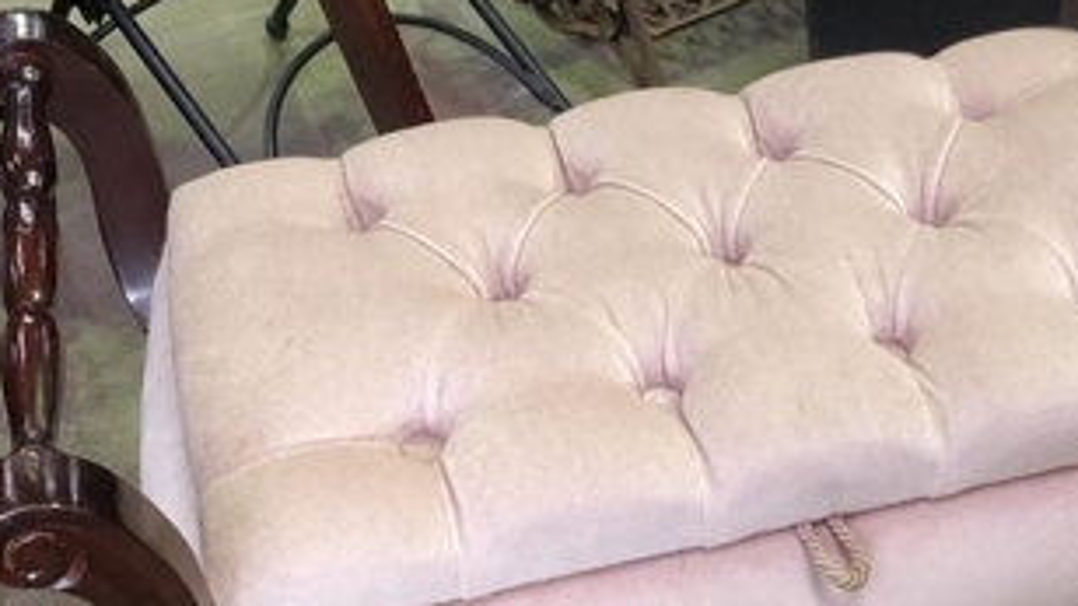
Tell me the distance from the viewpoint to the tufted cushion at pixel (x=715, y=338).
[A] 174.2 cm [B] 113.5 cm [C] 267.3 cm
B
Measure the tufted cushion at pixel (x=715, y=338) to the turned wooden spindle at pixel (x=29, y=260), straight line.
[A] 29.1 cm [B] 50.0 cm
A
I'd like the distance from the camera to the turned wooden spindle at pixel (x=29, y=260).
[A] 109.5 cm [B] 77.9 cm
A
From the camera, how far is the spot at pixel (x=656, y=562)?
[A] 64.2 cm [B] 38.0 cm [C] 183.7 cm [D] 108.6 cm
D
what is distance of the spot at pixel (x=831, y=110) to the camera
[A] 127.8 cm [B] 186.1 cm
A
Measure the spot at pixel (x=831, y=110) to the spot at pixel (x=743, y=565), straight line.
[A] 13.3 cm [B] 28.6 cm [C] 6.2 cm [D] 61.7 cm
B
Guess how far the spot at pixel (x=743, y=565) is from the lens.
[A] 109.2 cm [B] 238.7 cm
A
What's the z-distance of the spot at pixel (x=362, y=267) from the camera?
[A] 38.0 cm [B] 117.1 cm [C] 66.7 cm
B
